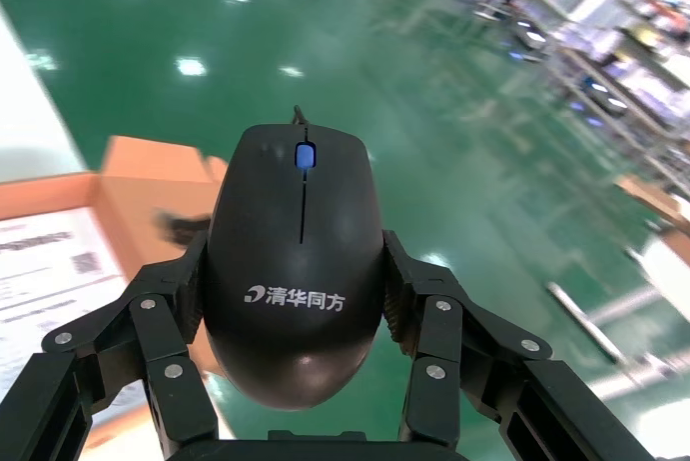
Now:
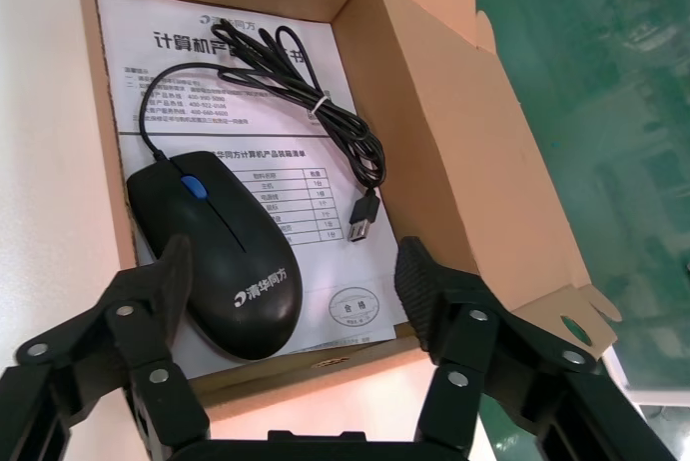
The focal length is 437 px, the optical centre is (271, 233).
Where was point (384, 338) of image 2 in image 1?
hidden
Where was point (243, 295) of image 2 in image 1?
moved
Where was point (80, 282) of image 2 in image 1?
out of view
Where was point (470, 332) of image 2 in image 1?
on the gripper
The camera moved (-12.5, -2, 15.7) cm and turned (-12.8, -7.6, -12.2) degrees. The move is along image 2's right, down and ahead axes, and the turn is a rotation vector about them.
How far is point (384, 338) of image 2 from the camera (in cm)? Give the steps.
Match in image 1: hidden, so can't triangulate
Depth ≈ 24.8 cm
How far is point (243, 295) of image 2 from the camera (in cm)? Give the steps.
Match in image 1: it moved, so can't triangulate
Depth ≈ 19.1 cm
